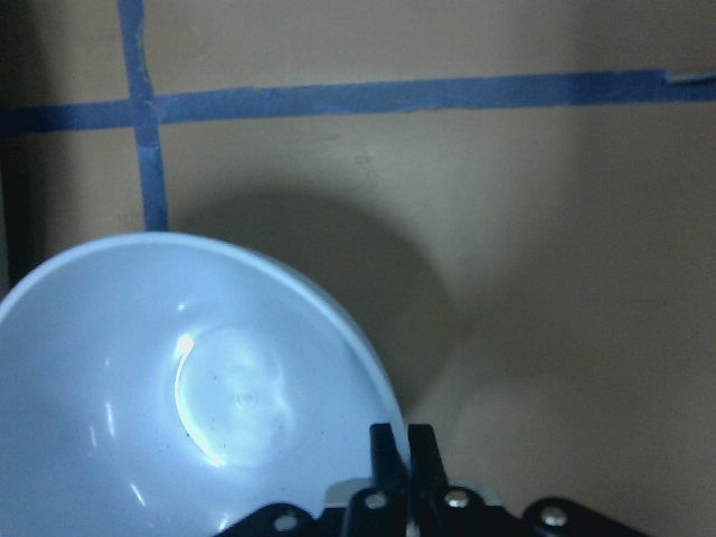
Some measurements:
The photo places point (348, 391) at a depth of 18 centimeters.
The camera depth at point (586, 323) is 18 centimeters.
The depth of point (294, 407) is 19 centimeters.
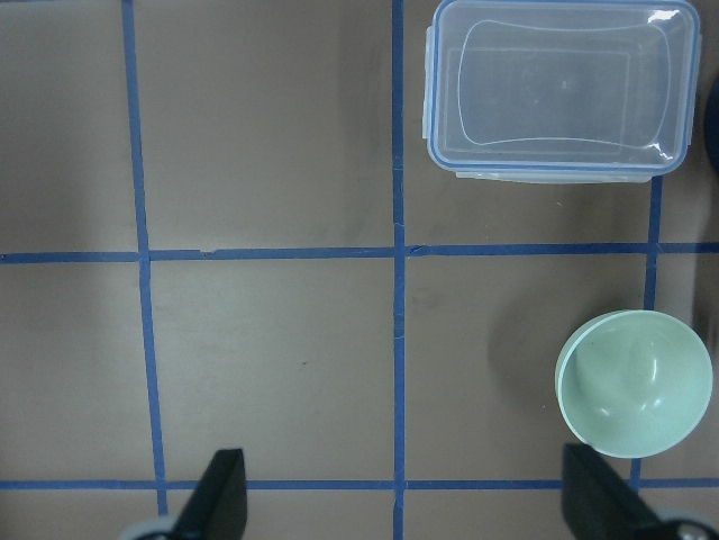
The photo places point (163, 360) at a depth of 52 centimeters.
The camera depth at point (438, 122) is 40 centimeters.
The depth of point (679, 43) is 39 centimeters.
